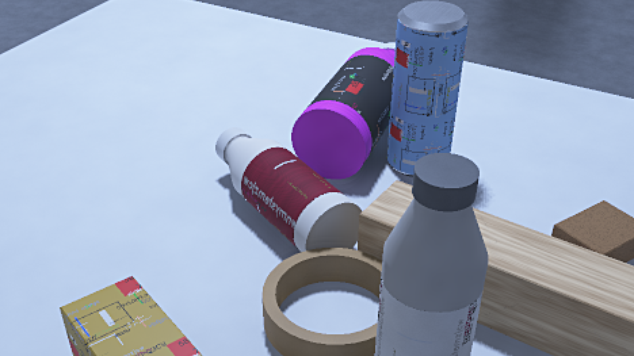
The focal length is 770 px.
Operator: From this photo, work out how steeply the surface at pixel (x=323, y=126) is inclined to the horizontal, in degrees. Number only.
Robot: 90
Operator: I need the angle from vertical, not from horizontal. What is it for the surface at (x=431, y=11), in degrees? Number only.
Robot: 90
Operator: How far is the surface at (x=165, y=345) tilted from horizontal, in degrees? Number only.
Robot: 0
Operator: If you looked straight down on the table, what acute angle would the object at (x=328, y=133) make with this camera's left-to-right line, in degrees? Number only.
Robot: 68
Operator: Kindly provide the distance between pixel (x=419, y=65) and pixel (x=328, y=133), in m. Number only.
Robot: 0.09
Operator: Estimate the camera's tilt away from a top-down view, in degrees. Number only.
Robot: 56
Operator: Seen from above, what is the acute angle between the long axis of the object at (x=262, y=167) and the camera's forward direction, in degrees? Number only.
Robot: 35
